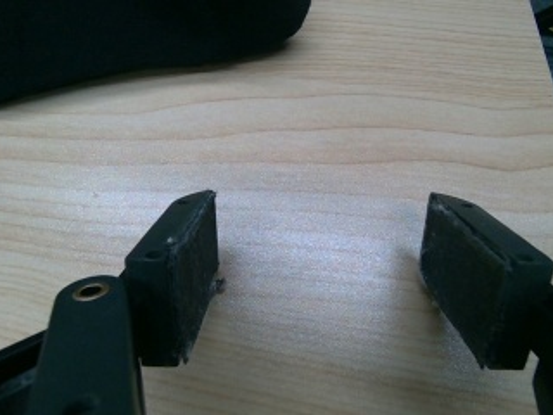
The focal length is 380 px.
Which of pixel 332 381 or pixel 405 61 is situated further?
pixel 405 61

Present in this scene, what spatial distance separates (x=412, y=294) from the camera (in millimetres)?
100

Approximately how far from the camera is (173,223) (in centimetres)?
7.4

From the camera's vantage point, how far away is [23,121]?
0.135 meters

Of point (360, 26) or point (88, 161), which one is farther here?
point (360, 26)

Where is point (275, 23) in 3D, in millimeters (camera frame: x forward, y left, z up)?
(138, 0, 68)

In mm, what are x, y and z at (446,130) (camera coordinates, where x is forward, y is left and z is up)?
(128, -59, 27)

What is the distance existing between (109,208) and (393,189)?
8.8 cm

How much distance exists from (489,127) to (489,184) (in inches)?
0.98

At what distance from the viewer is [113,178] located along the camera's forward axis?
12.2 cm

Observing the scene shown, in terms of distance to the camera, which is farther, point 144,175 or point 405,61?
point 405,61

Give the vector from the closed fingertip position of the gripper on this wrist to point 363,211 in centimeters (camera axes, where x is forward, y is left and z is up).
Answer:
(0.1, -1.4, 0.5)

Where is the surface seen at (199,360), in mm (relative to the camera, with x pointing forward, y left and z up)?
(94, 19, -38)

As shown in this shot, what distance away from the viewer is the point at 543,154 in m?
0.122

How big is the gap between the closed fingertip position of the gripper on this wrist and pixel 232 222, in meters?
0.026

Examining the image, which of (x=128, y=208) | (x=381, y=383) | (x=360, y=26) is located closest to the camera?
(x=381, y=383)

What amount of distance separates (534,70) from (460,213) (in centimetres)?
10.5

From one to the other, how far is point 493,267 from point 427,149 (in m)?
0.069

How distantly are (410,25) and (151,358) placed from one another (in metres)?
0.159

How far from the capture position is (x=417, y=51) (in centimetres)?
14.9

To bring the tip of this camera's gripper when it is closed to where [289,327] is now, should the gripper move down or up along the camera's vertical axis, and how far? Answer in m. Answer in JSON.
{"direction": "down", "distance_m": 0.025}

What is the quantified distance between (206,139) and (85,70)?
5.4 cm

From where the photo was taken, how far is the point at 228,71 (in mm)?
146

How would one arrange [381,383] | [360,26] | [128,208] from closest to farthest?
1. [381,383]
2. [128,208]
3. [360,26]

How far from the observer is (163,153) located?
127 millimetres

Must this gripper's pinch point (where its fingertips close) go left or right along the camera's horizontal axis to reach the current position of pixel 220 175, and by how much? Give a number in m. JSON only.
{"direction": "left", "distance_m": 0.031}

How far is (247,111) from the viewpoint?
13.5 centimetres
